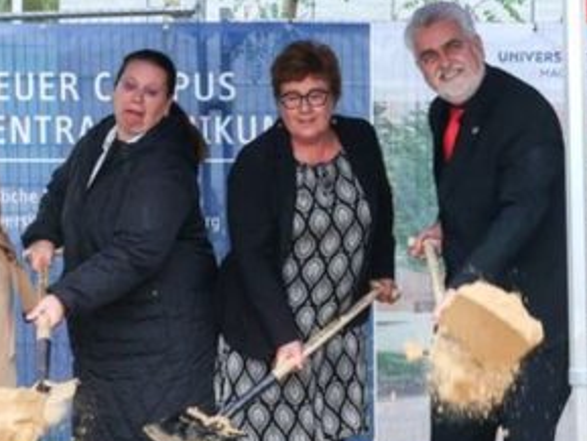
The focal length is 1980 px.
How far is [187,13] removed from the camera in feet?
26.4

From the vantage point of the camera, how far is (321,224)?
5.83 meters

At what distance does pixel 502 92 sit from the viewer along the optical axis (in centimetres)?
566

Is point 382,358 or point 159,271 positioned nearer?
point 159,271

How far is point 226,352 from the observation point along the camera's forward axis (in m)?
5.85

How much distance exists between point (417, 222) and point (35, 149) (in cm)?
151

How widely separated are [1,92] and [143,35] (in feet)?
1.94

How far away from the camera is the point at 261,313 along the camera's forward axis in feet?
18.8

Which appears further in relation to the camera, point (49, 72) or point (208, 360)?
point (49, 72)

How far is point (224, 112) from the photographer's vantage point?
767cm

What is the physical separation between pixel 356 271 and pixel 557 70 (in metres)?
2.03

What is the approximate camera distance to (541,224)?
219 inches

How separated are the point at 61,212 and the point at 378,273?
3.16ft

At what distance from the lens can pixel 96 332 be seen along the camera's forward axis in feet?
18.2

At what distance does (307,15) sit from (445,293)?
12801mm

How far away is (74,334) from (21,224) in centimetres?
217

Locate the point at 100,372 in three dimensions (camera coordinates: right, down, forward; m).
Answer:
(-0.54, 0.42, 5.54)

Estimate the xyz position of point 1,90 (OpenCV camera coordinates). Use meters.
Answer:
(-1.13, -0.50, 7.71)

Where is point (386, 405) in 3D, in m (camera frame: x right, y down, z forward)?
(0.36, 0.72, 7.66)

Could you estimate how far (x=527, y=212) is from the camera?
18.0 feet

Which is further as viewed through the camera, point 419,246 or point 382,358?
point 382,358
